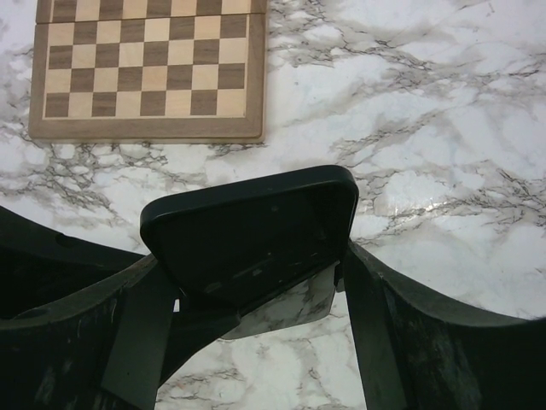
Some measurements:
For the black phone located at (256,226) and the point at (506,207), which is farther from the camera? point at (506,207)
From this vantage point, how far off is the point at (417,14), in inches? 15.1
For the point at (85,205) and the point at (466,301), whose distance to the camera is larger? point at (85,205)
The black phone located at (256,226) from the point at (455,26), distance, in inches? 15.6
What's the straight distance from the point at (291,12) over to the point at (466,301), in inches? 15.2
